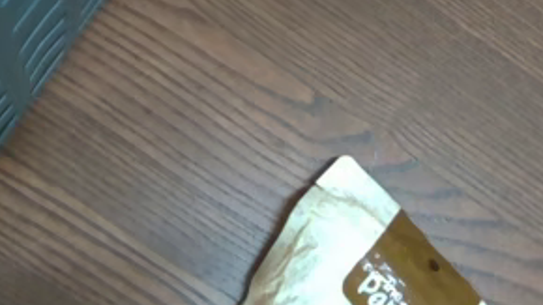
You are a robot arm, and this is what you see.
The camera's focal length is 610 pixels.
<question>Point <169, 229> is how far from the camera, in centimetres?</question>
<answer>~31.8 centimetres</answer>
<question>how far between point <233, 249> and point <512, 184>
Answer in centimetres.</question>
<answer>~17.2 centimetres</answer>
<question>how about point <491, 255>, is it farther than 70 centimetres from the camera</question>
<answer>No</answer>
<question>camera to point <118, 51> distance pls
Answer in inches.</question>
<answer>~12.9 inches</answer>
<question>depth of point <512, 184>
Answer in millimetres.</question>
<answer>~364 millimetres</answer>
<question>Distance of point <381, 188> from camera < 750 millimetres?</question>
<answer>Yes</answer>
